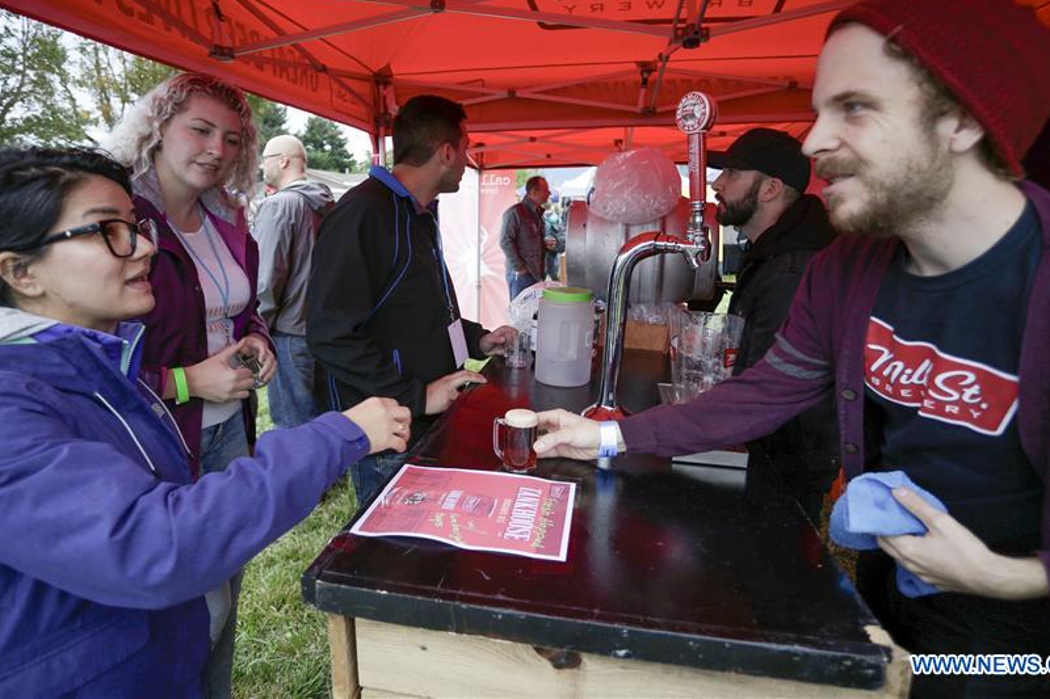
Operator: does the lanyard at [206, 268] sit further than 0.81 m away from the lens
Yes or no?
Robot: yes
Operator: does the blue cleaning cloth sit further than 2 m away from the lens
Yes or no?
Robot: no
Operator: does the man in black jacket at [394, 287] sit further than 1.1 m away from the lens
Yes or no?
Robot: yes
